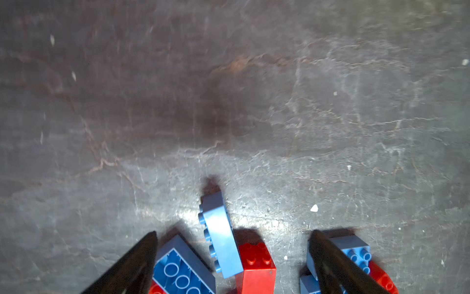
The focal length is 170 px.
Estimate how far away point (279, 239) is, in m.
0.189
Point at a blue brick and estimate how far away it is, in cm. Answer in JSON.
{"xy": [213, 215], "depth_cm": 14.1}
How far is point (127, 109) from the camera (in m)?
0.151
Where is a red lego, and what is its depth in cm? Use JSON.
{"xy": [255, 281], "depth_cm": 15.7}
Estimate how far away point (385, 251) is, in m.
0.213
